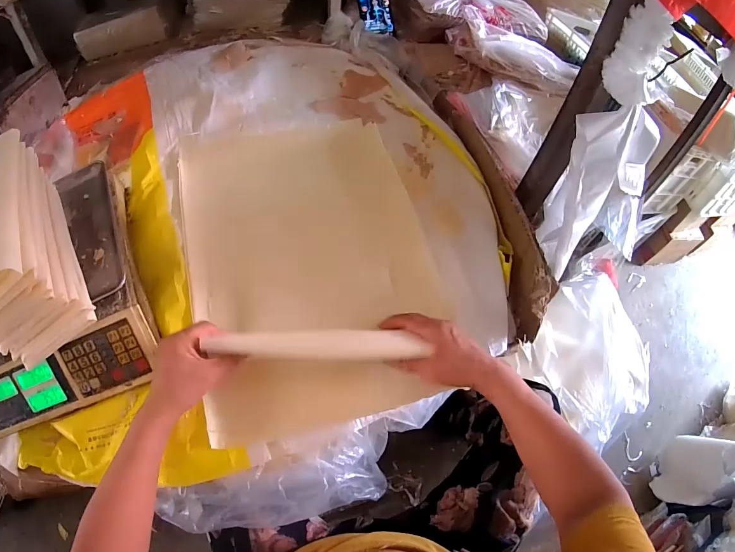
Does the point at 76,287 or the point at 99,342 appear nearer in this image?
the point at 76,287

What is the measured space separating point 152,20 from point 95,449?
0.99m

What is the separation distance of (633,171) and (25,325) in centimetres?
71.7

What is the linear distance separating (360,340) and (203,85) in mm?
573

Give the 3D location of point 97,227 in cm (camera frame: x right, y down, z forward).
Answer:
(-34.7, -7.1, 42.0)

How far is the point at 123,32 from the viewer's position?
2.402 ft

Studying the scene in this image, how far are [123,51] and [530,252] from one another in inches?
43.04

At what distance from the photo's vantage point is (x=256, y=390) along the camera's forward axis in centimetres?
42.3

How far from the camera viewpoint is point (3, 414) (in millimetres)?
329

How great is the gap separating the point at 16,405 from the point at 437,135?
80.9 cm

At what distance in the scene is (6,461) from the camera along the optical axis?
0.34m

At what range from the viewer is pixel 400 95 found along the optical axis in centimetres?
73.4

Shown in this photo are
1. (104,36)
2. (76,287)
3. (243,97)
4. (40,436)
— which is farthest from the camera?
(104,36)

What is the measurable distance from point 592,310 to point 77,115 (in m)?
1.24

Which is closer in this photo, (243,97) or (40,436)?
(40,436)

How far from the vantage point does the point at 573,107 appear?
417 mm

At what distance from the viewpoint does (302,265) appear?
52.8cm

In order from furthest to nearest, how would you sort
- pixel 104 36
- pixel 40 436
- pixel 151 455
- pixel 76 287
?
pixel 104 36 > pixel 40 436 > pixel 76 287 > pixel 151 455

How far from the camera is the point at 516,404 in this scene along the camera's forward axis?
0.37m

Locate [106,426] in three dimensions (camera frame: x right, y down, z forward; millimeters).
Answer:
(-320, 187, 382)

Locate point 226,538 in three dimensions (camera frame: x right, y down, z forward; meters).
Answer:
(-0.179, 0.359, 0.421)

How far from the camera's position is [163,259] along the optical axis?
0.48 m

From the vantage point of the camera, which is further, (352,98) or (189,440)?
(352,98)
